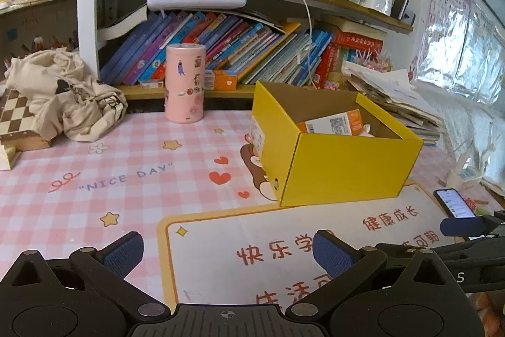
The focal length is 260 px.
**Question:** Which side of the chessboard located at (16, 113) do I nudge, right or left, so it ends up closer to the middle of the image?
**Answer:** Left.

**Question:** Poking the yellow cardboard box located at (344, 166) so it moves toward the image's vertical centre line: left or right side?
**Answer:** Right.

